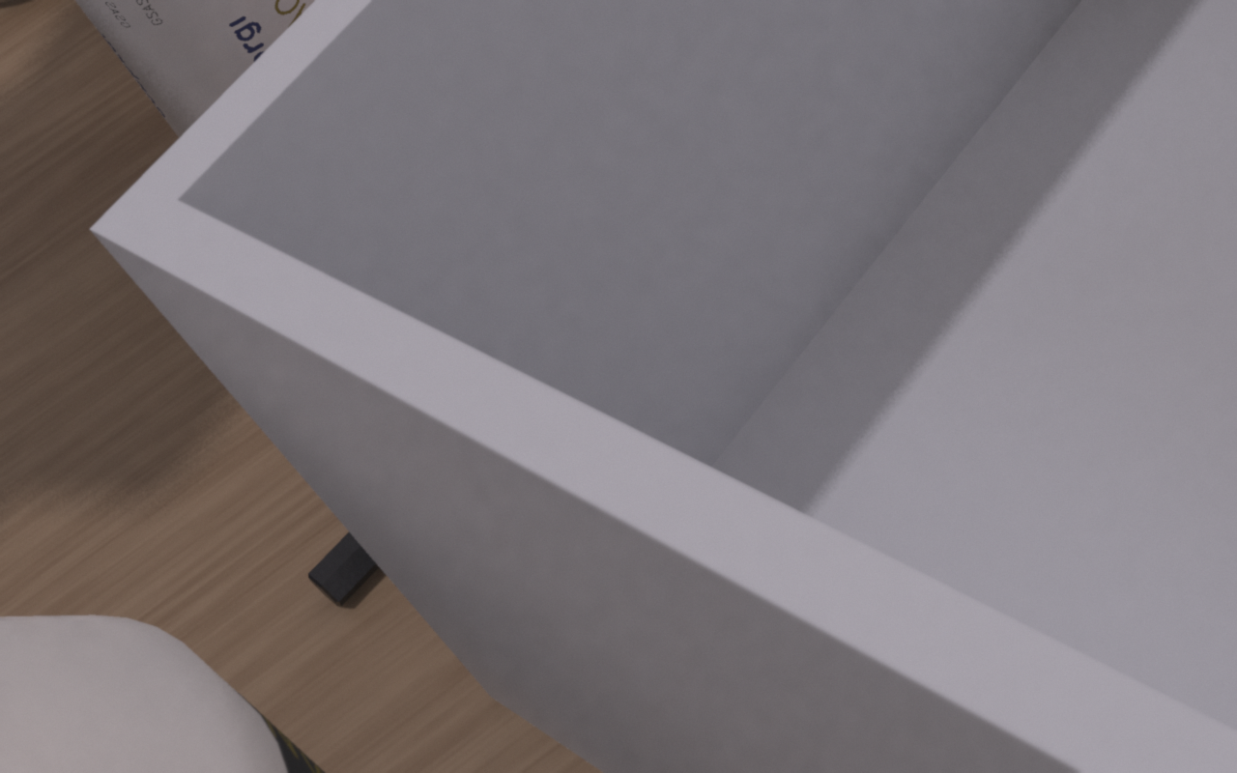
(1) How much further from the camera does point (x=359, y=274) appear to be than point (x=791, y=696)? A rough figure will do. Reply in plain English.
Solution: From the viewpoint, point (x=359, y=274) is farther than point (x=791, y=696) by approximately 6 centimetres.
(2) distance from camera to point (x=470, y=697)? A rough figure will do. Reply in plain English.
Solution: Along the camera's viewing axis, point (x=470, y=697) is 30 centimetres out.
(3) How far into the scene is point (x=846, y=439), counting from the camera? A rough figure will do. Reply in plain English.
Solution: Along the camera's viewing axis, point (x=846, y=439) is 30 centimetres out.
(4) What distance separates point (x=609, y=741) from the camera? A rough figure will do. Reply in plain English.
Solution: The distance from the camera to point (x=609, y=741) is 25 centimetres.
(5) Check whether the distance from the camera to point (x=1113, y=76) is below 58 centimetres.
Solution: yes
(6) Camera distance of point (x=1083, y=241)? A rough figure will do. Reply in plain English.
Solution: Point (x=1083, y=241) is at a depth of 31 centimetres.
